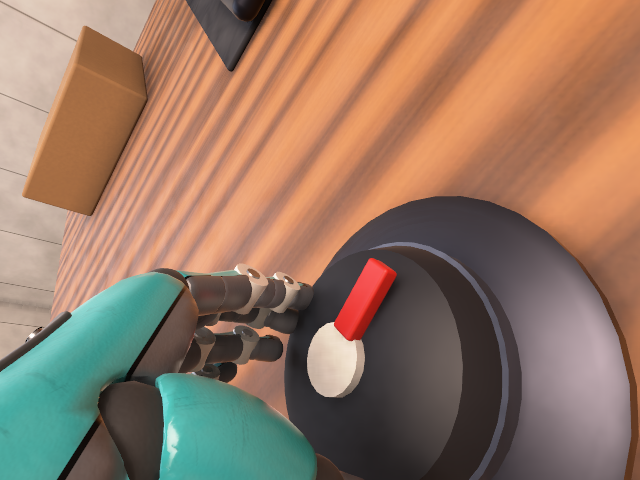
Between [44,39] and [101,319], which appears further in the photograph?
[44,39]

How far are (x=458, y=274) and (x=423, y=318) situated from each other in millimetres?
19

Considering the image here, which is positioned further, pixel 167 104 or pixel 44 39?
pixel 44 39

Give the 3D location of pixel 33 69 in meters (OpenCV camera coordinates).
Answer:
(-1.023, -0.609, 1.448)

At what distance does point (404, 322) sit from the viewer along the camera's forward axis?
10.3 centimetres

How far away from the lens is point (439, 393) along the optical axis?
0.308 feet

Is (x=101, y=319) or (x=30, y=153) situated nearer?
(x=101, y=319)

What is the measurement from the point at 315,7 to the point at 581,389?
10.53 inches

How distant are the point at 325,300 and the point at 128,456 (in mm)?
83

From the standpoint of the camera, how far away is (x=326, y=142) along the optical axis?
0.216 m

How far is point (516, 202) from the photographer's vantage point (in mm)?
127

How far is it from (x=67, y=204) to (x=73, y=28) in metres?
1.122

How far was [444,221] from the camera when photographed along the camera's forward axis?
0.134 meters

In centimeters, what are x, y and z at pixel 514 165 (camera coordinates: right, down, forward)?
(6.3, -2.4, 13.1)

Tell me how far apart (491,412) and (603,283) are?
0.145ft

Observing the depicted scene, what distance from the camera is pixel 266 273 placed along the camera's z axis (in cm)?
22.4

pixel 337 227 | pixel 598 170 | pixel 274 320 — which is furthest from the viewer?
pixel 337 227

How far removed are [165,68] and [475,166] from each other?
554 millimetres

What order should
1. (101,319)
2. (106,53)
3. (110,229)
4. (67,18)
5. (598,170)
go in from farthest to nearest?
(67,18)
(106,53)
(110,229)
(598,170)
(101,319)

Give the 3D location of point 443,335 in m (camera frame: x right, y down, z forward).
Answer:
(0.030, 0.023, 0.098)

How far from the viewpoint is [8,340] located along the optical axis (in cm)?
184.5

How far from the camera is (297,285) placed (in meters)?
0.130

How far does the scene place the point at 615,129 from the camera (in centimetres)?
11.1
